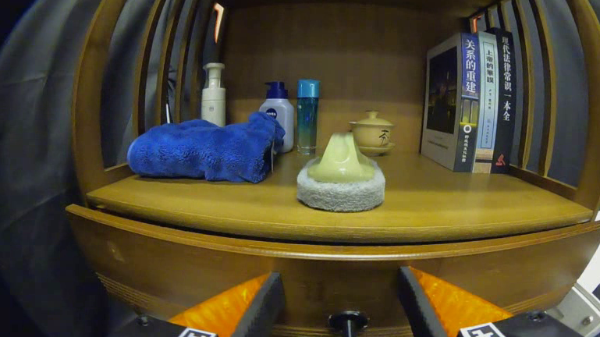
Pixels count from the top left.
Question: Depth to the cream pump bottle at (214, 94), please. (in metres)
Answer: around 0.426 m

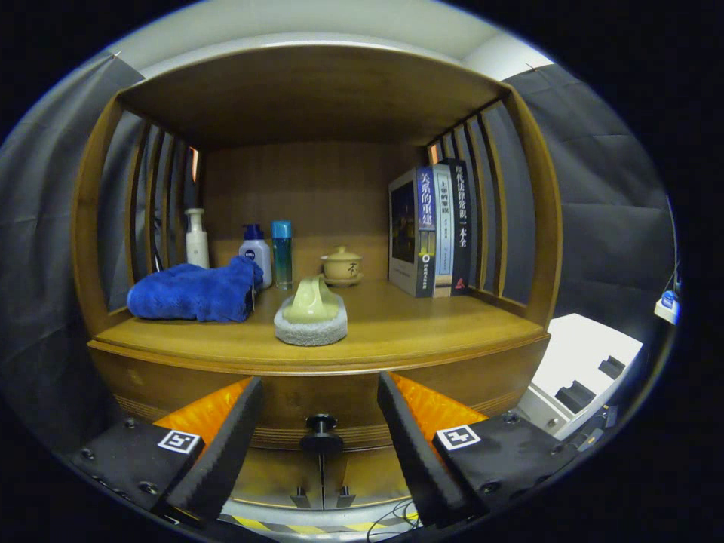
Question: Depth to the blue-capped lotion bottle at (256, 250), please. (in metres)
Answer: around 0.428 m

